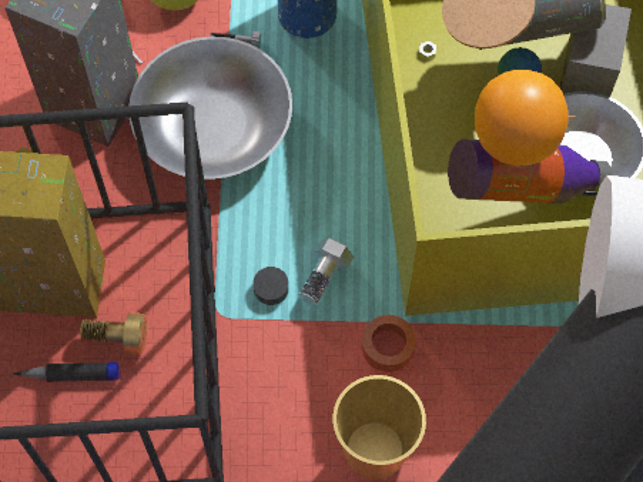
Q1. distance camera the block at column 596, row 54
A1. roughly 1.30 meters

Q2. What distance is point column 120, row 22 from the camera at?
A2. roughly 1.24 meters

Q3. Compute the depth of the box at column 74, row 40 in camera coordinates.
A3. roughly 1.16 meters

Q4. Tell me how far into the scene point column 525, row 33 sits, measured from the camera.
A4. roughly 1.28 meters

Q5. What's the camera's distance to the bottle at column 522, row 180?
A5. roughly 1.21 meters

